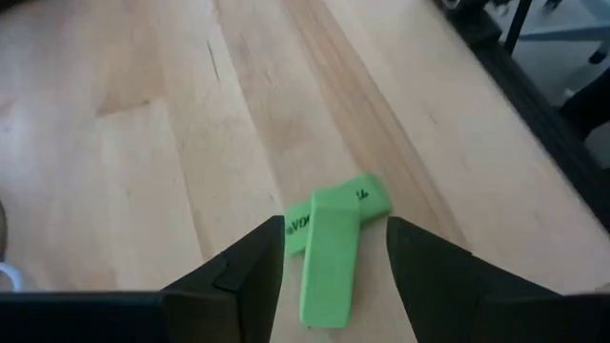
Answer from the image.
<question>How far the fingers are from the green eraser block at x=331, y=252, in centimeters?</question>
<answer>2.8 centimeters</answer>
